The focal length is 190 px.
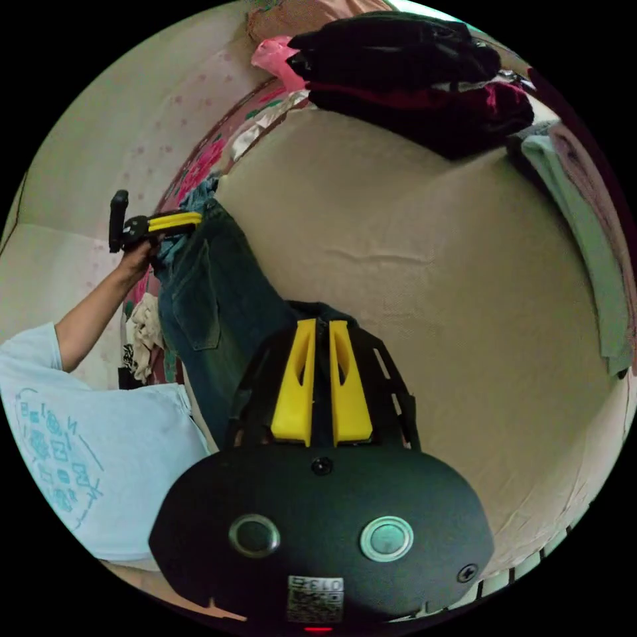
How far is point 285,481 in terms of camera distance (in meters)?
0.040

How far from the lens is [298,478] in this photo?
4.0 cm
